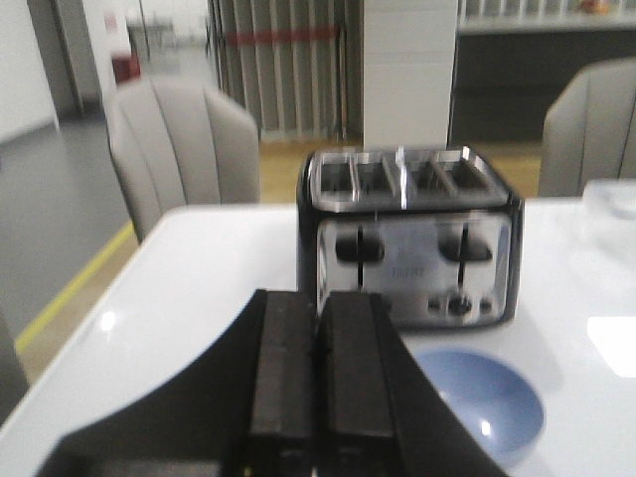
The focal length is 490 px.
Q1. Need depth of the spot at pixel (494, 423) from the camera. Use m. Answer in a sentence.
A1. It's 0.468 m away.

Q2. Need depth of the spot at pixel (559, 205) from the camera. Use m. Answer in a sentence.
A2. It's 0.942 m away.

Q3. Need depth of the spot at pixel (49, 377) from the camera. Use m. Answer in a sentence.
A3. It's 0.557 m away.

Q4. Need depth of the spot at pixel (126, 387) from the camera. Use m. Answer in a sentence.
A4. It's 0.539 m away.

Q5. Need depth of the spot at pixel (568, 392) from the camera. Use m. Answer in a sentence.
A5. It's 0.514 m away.

